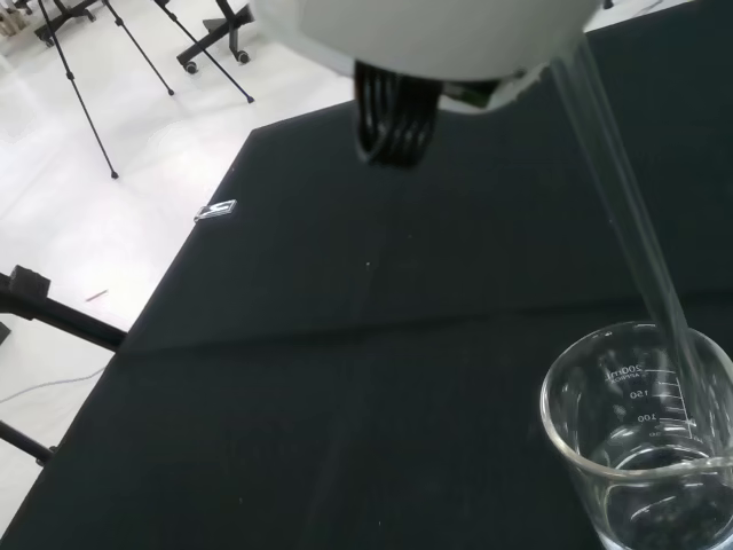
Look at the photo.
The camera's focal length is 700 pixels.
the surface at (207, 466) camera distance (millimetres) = 456
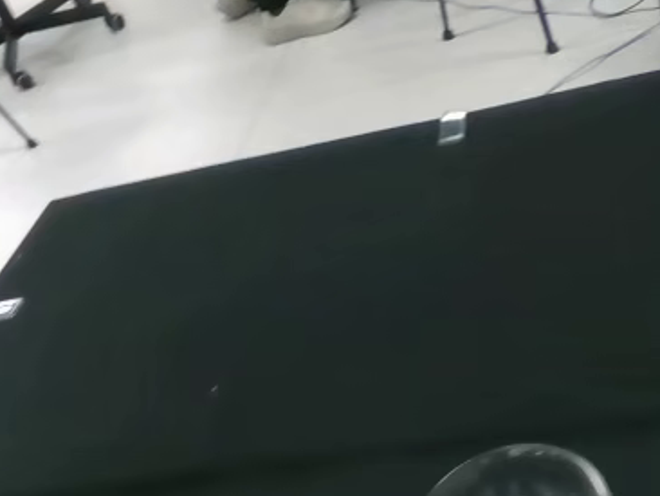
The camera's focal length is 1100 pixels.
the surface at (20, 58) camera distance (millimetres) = 3676
